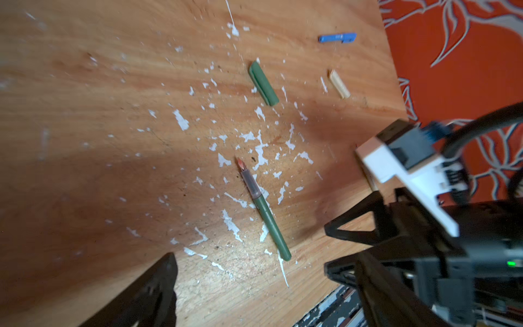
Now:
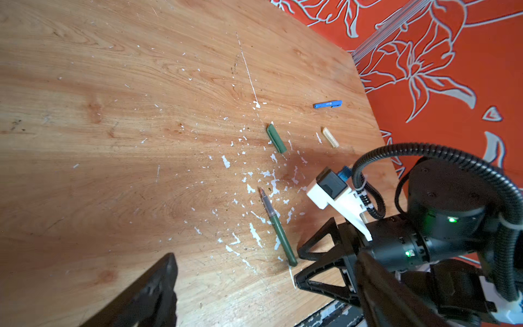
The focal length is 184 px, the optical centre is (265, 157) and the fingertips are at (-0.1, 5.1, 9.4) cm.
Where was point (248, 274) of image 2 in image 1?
[220, 281]
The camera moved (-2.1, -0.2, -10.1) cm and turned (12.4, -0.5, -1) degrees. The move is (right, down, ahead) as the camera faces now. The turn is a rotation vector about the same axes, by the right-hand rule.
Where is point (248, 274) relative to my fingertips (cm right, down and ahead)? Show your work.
Match in image 1: (220, 281)
Lens distortion: small
With the camera's turn undone = (220, 281) rotated by (-12.4, 0.5, 1) degrees = (210, 349)
Disparity in y = 349 − 274 = 75 px
Pixels from centre = 349 − 157 = 192 px
Depth = (focal length × move down − pixels from centre × move ahead) ÷ disparity = (184 × (-0.2) − 192 × (-10.1)) ÷ 75 = (-36.8 − (-1939.2)) ÷ 75 = 1902.4 ÷ 75 = 25.4 cm
Right of the camera ≈ -2.4 cm
Down from the camera ≈ 15.2 cm
Offset = (right, down, depth) − fingertips = (-2.4, 15.2, 25.4) − (-0.1, 5.1, 9.4) = (-2.3, 10.1, 16.0) cm
If I closed now, would that point be between the fingertips? no
